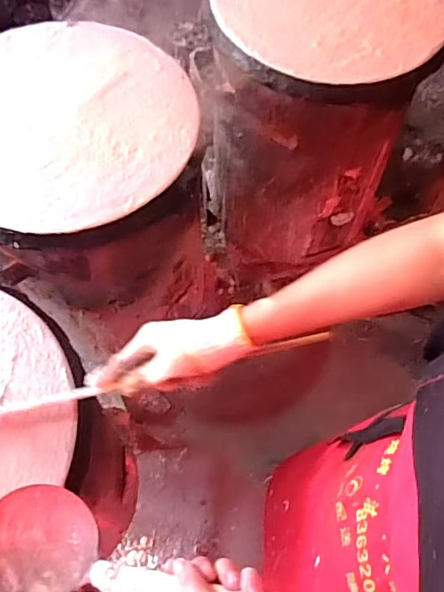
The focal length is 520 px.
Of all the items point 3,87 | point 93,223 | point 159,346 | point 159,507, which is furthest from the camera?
point 159,507

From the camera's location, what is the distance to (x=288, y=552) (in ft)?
2.090

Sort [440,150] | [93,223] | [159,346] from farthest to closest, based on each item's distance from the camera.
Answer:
[440,150] > [93,223] > [159,346]

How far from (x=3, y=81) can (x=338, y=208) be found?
63.5cm

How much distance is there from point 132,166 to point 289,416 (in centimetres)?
98.2

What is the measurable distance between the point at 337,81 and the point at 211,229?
2.959 feet

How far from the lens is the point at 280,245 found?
1.175m

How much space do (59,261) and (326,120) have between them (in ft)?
1.558

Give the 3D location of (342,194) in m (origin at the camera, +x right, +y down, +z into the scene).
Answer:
(0.236, -0.194, 1.035)

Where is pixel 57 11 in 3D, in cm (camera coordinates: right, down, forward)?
(-58.4, -100.2, 197.7)

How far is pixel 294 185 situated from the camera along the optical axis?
3.297 feet

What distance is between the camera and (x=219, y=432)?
1.412 m

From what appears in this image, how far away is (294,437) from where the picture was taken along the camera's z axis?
145.6 centimetres

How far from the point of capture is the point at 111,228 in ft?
2.277

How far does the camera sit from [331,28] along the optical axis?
0.842 meters

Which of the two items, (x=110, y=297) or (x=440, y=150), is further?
(x=440, y=150)

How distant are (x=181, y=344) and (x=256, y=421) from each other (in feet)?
3.291

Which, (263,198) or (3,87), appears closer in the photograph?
(3,87)

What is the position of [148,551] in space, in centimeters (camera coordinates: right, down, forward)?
(-18.7, 64.8, 124.6)

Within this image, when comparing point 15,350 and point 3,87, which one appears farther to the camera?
point 3,87

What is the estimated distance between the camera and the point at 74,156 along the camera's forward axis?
28.02 inches

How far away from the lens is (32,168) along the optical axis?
699 mm

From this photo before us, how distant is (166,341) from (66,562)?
21.8cm
